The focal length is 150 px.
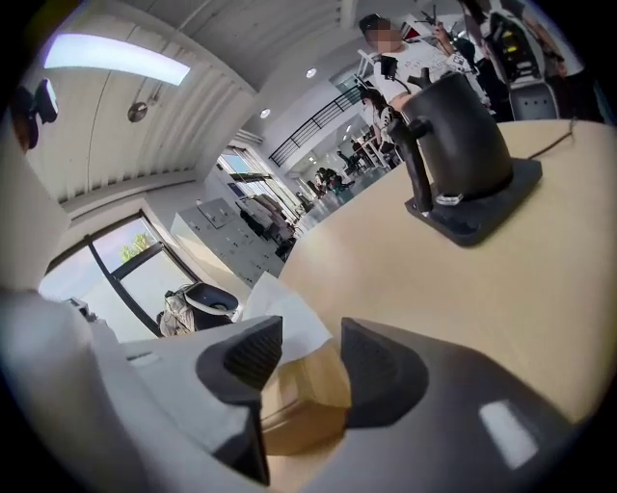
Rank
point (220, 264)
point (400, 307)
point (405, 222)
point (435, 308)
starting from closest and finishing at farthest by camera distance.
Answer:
point (435, 308)
point (400, 307)
point (405, 222)
point (220, 264)

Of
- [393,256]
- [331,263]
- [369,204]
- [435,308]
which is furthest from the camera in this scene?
[369,204]

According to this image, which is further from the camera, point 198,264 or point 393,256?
point 198,264

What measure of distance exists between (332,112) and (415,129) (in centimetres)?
610.5

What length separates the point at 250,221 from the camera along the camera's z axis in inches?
111.40

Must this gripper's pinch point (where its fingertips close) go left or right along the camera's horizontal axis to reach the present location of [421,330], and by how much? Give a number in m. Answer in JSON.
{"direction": "right", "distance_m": 0.115}

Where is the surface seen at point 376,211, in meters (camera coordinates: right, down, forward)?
(0.193, -0.099, 0.394)

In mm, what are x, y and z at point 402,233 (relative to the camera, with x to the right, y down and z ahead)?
(169, -22, 239)

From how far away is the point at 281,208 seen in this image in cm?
352.7

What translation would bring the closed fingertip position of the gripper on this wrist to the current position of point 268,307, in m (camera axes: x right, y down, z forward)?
(-0.043, 0.023, 0.059)

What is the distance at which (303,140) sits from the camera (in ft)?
15.086

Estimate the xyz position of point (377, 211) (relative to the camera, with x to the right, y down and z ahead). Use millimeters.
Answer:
(195, -99, 391)

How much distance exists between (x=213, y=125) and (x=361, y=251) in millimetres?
3056

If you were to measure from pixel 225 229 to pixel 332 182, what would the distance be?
359.4 cm

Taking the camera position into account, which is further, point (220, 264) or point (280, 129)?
point (280, 129)

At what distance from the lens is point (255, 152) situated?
15.522ft

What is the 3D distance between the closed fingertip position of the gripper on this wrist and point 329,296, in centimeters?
16.8

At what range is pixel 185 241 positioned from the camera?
1535mm

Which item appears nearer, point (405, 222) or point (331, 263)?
point (405, 222)

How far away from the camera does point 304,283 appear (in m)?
0.377

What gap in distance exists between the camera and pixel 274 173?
489.5 centimetres

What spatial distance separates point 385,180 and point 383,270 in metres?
0.515

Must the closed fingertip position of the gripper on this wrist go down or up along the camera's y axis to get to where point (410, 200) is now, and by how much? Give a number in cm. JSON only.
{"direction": "up", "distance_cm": 14.1}

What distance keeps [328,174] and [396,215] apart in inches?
182.90

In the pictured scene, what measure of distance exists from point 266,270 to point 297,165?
4.509 metres

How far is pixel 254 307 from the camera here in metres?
0.165

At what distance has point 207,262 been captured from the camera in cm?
162.5
